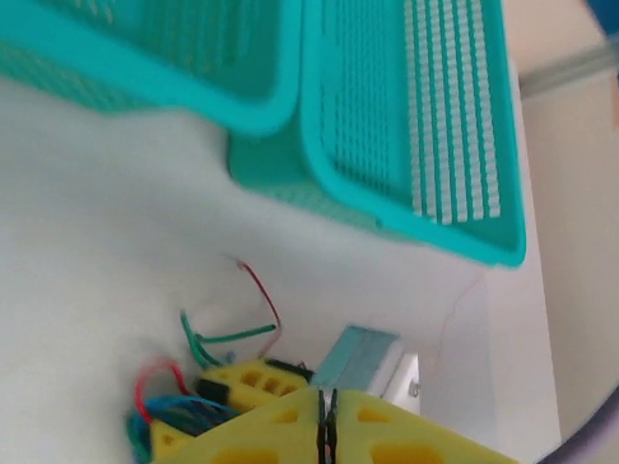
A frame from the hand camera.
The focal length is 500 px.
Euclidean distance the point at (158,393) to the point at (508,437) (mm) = 441
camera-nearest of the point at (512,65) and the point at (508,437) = point at (508,437)
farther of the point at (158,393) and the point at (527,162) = point at (527,162)
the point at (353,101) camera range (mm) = 438
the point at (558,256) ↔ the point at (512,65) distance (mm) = 315
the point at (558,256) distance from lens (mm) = 777
